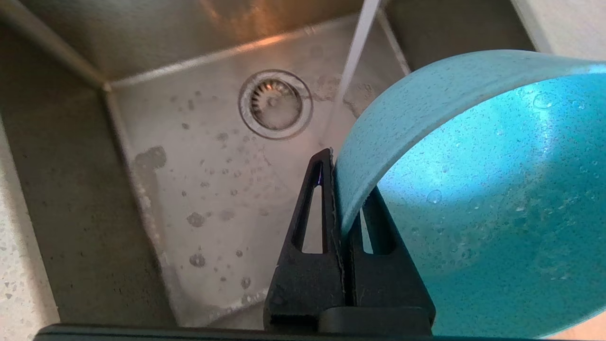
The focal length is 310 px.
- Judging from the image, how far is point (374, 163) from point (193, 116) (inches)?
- Straight line: 17.8 inches.
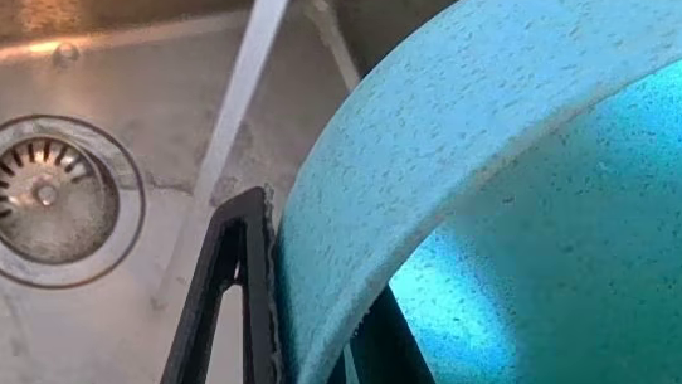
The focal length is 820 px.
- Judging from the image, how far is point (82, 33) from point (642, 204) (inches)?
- Straight line: 17.9 inches.
